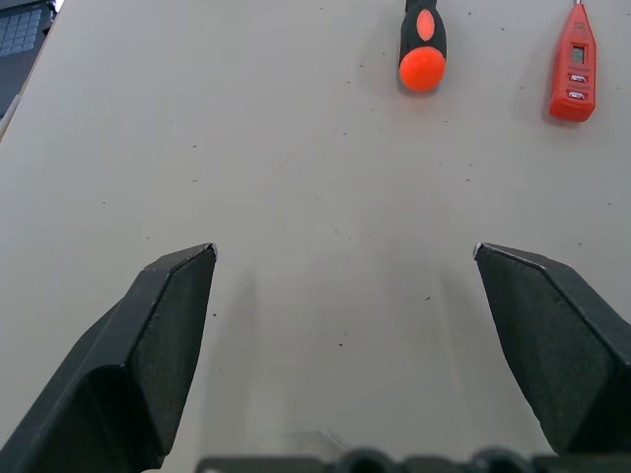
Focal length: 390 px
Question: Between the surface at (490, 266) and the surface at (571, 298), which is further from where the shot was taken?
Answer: the surface at (490, 266)

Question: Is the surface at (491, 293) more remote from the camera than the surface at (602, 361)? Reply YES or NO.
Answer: YES

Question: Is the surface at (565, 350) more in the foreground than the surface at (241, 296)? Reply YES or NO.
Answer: YES

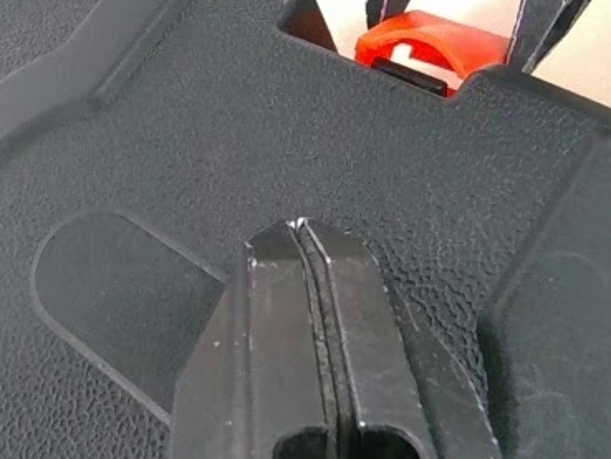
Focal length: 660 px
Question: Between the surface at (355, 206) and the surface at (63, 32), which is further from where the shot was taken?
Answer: the surface at (63, 32)

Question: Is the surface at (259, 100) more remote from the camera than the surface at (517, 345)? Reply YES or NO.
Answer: YES

